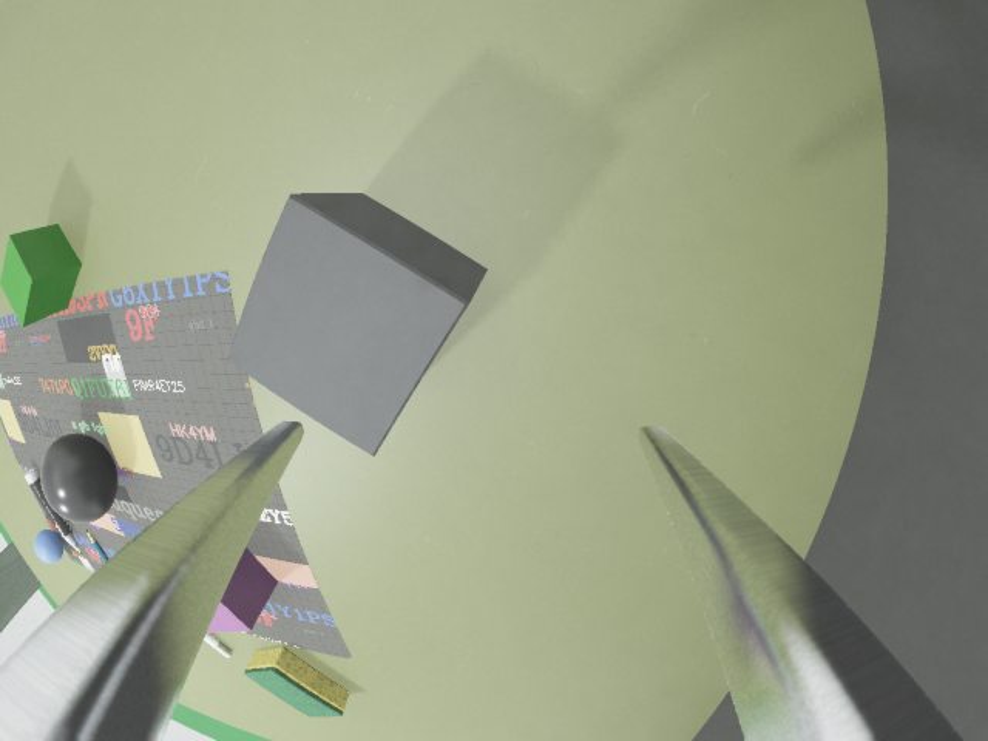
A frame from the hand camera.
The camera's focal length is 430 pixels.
[INFO] the cube near column 351, row 312 lateral side vs the fingertips: left
[INFO] the battery lateral side vs the fingertips: left
[INFO] the sponge near column 297, row 683 lateral side vs the fingertips: left
[INFO] the block near column 39, row 274 lateral side vs the fingertips: left
[INFO] the ball near column 79, row 477 lateral side vs the fingertips: left
[INFO] the block near column 244, row 596 lateral side vs the fingertips: left
[INFO] pixel column 332, row 40 lateral side vs the fingertips: left
